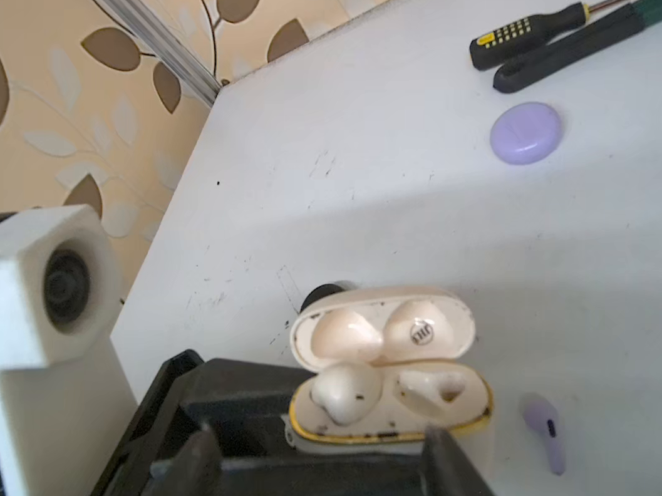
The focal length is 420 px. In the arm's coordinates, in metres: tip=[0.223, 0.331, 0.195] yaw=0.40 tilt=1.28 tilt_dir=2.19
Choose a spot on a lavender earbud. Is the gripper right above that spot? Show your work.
Lavender earbud: pixel (545, 434)
Going straight down, the gripper lands at: (348, 468)
Error right in the image ~ 0.022 m
Error up in the image ~ 0.044 m
Image right, in the arm's axes = (cos(yaw), sin(yaw)) = (cos(0.40), sin(0.40)) = (0.921, 0.389)
Image up, in the arm's axes = (-sin(yaw), cos(yaw)) = (-0.389, 0.921)
Move = error right * image right + error up * image up = 0.022 * (0.921, 0.389) + 0.044 * (-0.389, 0.921) = (0.003, 0.049) m
New position = tip + move = (0.223, 0.331) + (0.003, 0.049) = (0.226, 0.380) m
Distance to move = sqrt(0.003**2 + 0.049**2) = 0.049 m
Lined up (within 0.02 m)? 0.049 >= 0.02, so no
